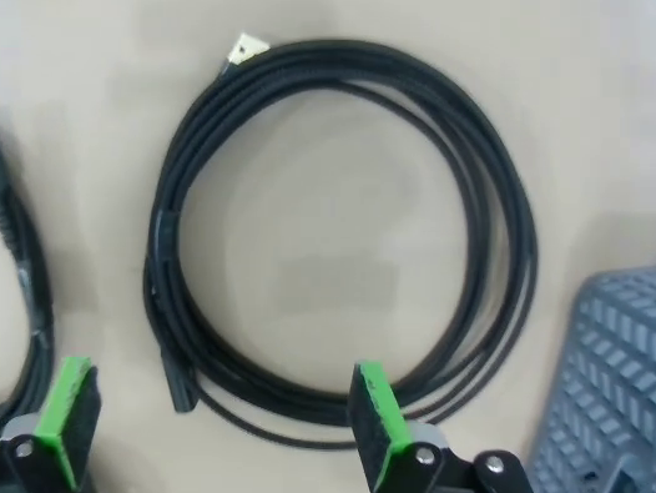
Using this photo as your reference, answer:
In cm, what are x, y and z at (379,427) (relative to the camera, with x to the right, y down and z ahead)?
(1.4, 4.6, 10.9)

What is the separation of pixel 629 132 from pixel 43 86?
11.27 inches

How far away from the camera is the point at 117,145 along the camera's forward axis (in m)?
0.169

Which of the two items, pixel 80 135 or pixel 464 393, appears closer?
pixel 80 135

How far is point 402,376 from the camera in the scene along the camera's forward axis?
0.715 ft

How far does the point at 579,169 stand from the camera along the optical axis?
204mm

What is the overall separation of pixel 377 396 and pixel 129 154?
0.436ft

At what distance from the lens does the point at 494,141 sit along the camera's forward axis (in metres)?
0.172

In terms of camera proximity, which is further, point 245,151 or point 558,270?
point 558,270

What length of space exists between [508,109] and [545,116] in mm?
22

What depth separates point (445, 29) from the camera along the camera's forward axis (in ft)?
0.578

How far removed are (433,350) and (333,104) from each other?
0.409ft

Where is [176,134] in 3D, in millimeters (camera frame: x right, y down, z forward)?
(-57, -42, 161)

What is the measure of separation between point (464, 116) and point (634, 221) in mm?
134

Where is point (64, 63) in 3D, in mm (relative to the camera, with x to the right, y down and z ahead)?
(-108, -77, 155)

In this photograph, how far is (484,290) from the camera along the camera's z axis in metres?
0.212

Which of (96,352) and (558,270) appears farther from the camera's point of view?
(558,270)

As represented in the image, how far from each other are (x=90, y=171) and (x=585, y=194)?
23.4cm

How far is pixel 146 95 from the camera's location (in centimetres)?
16.5

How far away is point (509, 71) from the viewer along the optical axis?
18.5 centimetres

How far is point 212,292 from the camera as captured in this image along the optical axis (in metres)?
0.192
